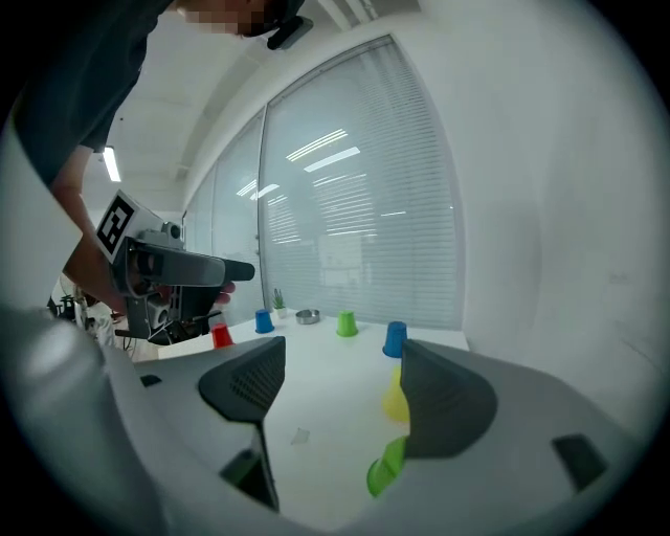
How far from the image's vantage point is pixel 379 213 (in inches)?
22.65

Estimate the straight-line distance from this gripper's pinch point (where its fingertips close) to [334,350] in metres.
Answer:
0.347

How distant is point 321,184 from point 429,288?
632 millimetres

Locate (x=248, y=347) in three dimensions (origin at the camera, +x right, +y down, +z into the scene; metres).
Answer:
(-0.046, 0.043, 0.069)

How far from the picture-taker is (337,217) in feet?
2.187

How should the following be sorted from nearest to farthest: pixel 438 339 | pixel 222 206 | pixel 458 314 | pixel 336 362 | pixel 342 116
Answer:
pixel 336 362, pixel 438 339, pixel 458 314, pixel 342 116, pixel 222 206

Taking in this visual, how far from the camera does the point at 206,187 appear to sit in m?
1.660

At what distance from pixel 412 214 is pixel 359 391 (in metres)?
0.540

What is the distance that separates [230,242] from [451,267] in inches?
59.59

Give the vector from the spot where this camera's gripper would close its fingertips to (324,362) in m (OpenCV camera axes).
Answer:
(-0.030, 0.189, 0.242)

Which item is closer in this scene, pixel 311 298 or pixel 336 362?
pixel 336 362

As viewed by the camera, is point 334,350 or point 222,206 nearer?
point 334,350

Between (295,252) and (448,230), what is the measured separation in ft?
2.246

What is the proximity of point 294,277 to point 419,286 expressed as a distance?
0.602 m

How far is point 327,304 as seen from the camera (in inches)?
28.80

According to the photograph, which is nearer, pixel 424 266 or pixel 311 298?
pixel 424 266

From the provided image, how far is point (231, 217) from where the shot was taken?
1182 mm

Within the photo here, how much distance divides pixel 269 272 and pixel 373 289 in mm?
656

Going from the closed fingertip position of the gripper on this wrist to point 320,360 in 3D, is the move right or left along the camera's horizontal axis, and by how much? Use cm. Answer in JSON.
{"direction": "left", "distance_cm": 3.9}

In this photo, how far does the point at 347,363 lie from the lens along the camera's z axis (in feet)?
1.119

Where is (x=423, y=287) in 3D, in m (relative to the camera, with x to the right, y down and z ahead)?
(0.297, 0.083, 0.517)

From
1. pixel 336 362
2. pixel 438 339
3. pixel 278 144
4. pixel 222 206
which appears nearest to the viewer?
pixel 336 362

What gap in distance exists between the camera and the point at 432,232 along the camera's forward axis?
1.595 feet

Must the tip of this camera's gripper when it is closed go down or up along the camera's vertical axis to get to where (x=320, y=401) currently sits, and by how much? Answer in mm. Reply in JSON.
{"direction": "down", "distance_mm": 195}

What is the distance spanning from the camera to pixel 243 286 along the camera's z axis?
3.711 feet

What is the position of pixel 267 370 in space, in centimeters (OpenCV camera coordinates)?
(-3.8, 5.6, 7.0)

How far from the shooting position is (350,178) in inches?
24.42
